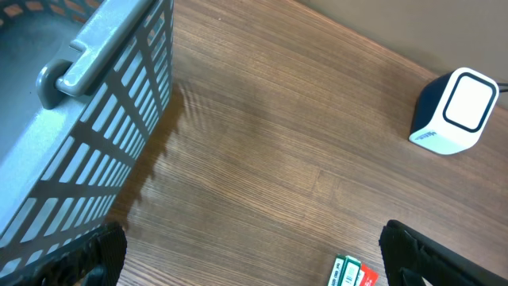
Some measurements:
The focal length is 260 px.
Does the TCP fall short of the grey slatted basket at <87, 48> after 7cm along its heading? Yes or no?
No.
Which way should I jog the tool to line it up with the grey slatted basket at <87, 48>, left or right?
Left, as far as I can tell.
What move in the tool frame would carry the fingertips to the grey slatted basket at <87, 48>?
Move 7.0cm to the left, 6.1cm up and 4.4cm forward.
